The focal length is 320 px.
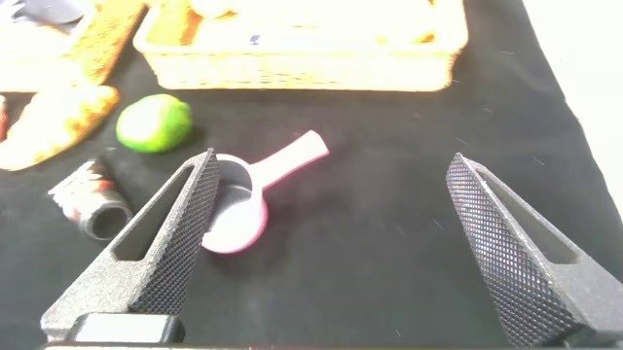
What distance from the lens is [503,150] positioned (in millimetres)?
351

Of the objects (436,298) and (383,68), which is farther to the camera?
(383,68)

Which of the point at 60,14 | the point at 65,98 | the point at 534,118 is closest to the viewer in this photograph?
the point at 534,118

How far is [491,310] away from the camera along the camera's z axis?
0.276 metres

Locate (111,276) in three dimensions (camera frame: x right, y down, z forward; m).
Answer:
(-0.047, 0.023, 0.075)

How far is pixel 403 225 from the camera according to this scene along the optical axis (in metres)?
0.321

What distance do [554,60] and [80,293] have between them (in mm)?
532

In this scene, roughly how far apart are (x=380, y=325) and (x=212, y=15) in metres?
0.485

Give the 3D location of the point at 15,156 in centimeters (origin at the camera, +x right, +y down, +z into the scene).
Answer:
(-36.7, -2.8, 39.0)

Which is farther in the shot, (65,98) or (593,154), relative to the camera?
(65,98)

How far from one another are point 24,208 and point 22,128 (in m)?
0.100

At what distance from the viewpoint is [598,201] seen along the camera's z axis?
0.313 metres

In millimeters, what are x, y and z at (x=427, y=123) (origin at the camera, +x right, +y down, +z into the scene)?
(142, -65, 379)

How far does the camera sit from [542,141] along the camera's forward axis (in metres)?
0.351

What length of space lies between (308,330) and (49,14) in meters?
0.608

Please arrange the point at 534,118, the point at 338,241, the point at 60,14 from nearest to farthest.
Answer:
the point at 338,241 < the point at 534,118 < the point at 60,14

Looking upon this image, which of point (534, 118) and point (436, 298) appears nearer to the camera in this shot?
point (436, 298)

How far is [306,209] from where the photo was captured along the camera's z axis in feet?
1.113

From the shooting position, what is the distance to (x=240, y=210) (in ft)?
1.131

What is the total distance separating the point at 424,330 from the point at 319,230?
130mm

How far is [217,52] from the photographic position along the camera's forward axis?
0.376 meters

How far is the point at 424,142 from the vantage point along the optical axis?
1.201ft

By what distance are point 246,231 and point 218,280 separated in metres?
0.054
